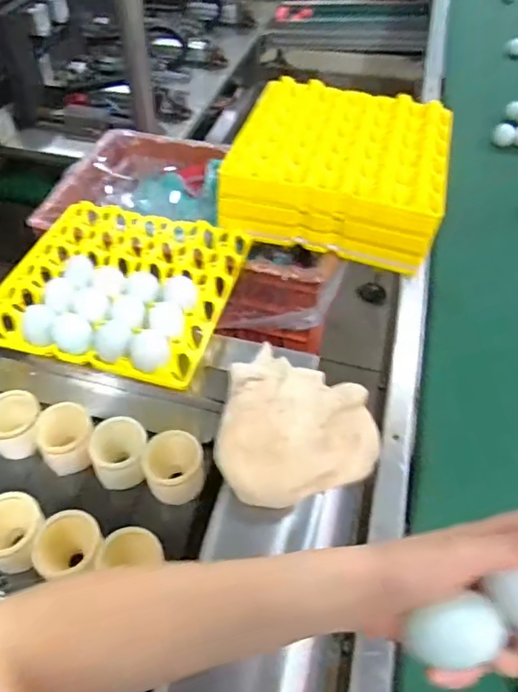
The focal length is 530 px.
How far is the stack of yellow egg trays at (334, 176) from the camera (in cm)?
78.5
